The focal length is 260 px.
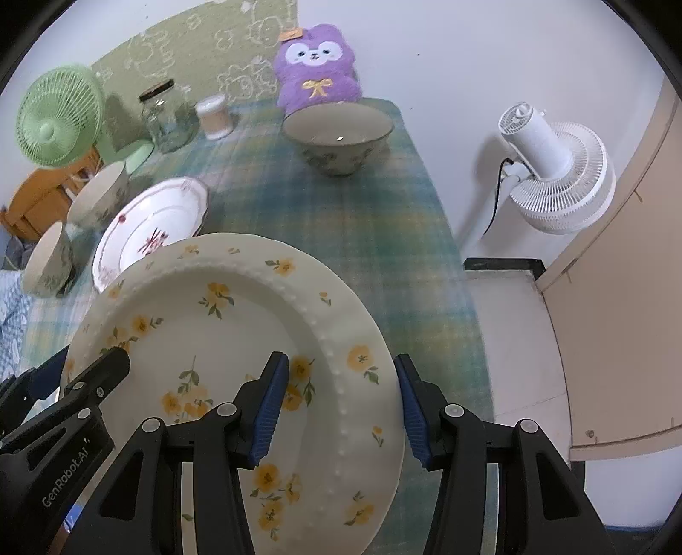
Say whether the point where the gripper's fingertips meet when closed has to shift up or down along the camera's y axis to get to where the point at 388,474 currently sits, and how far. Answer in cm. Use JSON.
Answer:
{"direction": "down", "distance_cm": 3.2}

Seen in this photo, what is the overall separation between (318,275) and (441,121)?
1.887 feet

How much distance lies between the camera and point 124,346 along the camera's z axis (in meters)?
0.124

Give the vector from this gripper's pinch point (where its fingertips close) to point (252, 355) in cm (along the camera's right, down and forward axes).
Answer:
(-4.7, -0.3, 0.1)

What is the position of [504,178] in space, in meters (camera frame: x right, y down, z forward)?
(0.349, -0.242, 0.439)

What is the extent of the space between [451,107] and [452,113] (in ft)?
0.055

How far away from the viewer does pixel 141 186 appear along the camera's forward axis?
32.9cm

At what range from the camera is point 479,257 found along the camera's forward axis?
1000 mm

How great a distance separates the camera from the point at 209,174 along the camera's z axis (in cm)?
32.1

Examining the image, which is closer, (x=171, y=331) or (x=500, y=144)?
(x=171, y=331)

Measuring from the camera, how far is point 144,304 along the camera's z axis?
13.0cm

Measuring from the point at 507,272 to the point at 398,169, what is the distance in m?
1.061

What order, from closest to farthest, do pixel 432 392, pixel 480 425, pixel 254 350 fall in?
1. pixel 480 425
2. pixel 432 392
3. pixel 254 350

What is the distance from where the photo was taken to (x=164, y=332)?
0.444 feet

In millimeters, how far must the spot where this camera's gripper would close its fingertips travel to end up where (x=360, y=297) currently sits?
100

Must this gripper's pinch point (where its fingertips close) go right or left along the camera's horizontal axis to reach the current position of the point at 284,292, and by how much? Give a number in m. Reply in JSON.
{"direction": "left", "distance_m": 0.027}

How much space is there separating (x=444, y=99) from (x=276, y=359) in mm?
607

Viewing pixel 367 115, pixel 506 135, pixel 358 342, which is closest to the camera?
pixel 358 342

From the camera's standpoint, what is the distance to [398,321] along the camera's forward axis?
211mm

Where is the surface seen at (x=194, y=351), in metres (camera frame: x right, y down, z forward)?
(-0.084, 0.034, 0.133)

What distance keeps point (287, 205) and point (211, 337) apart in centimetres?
18.8

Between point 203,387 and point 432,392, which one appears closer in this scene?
point 432,392

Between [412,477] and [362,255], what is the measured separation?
19.5cm

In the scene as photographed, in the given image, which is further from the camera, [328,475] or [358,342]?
[358,342]

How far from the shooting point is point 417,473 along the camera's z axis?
15.3 centimetres

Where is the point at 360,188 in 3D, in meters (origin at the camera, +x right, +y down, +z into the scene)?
(0.025, -0.121, 0.289)

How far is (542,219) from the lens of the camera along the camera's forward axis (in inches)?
15.34
